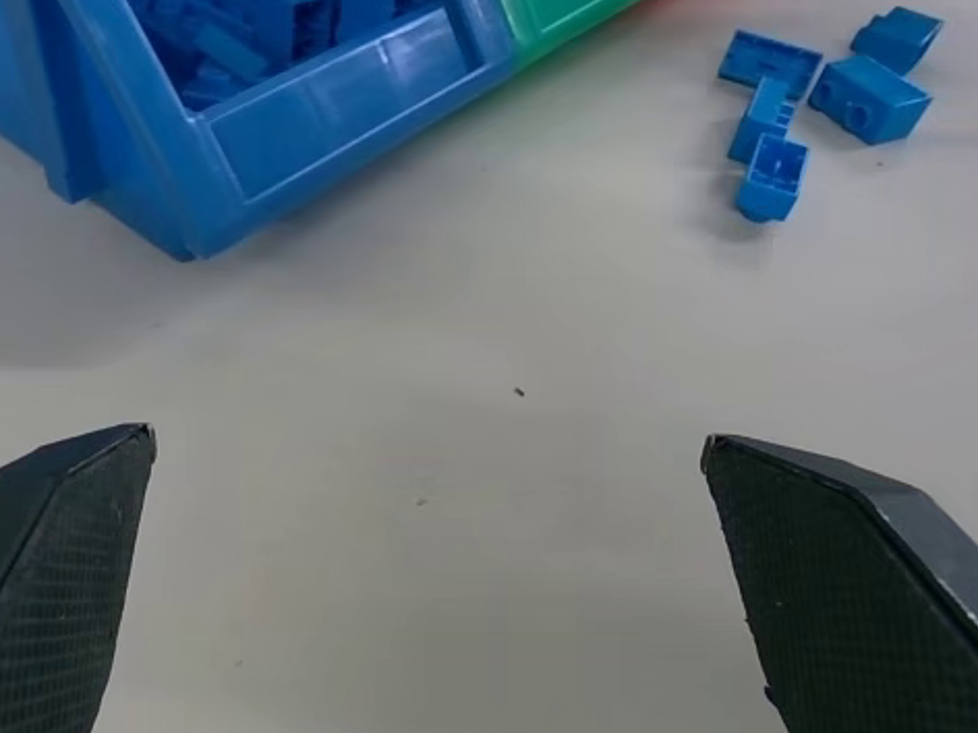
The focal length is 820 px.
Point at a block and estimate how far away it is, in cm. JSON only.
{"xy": [860, 94], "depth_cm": 26.4}
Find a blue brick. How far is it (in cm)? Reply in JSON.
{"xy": [769, 114], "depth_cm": 24.9}
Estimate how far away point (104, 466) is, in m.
0.08
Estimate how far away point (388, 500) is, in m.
0.16
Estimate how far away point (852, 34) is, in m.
0.31
